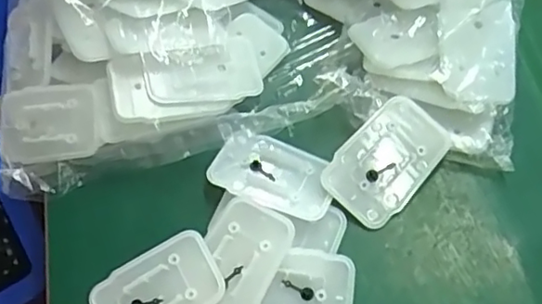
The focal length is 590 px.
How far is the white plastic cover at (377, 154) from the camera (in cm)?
32.1
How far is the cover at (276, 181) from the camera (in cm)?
32.9
